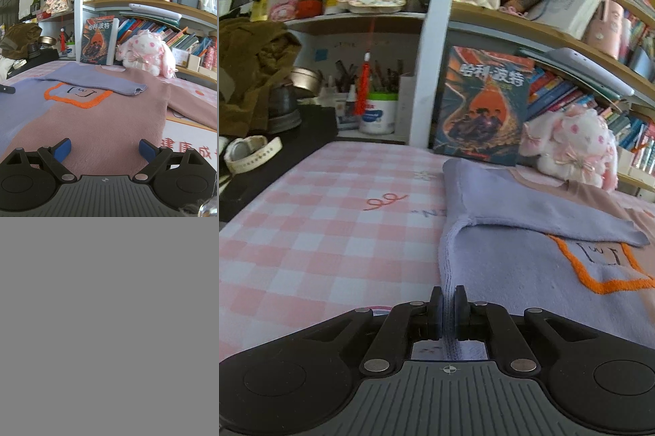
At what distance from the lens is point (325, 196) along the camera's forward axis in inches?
11.07

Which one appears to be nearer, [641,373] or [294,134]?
[641,373]

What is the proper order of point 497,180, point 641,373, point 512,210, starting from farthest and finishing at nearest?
point 497,180 > point 512,210 > point 641,373

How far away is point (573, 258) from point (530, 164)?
1.040 ft

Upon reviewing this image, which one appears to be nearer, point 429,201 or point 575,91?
point 429,201

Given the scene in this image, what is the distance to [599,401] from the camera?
0.036m

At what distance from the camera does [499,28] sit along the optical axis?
44.8 centimetres

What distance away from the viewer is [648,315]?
15.0 centimetres

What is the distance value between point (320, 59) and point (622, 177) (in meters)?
0.980

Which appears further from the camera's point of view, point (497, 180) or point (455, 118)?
point (455, 118)

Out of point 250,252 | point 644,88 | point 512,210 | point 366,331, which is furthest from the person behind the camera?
point 644,88

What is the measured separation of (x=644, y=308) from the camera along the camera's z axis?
0.521ft

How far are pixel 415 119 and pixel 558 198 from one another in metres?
0.310

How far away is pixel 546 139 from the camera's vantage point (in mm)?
464

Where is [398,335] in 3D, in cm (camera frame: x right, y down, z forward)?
(-1.3, 3.7, 7.2)

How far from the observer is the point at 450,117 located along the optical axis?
0.456 m

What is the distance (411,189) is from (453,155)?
183 millimetres

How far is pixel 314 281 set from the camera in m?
0.170

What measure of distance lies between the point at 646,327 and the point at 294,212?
0.361 metres

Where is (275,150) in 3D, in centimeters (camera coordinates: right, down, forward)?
(-22.9, -9.8, 29.3)

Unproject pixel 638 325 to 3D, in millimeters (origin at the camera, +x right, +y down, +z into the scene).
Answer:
(166, 87, 143)

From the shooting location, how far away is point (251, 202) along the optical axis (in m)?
0.246

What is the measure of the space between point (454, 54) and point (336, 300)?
0.473 meters
